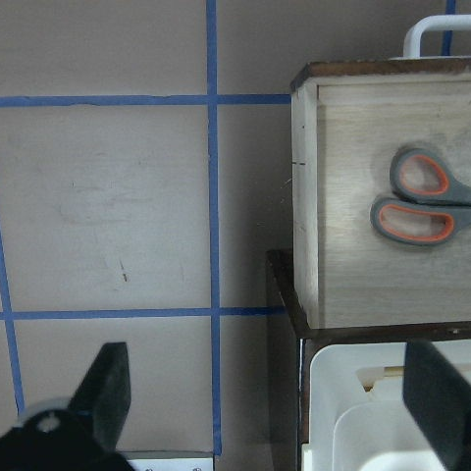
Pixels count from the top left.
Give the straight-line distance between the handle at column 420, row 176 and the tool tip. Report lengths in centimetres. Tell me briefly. 26.4 centimetres from the fingertips.
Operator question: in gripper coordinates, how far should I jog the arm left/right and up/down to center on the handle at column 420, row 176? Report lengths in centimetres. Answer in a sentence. You'd move 13.3 centimetres to the right and 4.1 centimetres up.
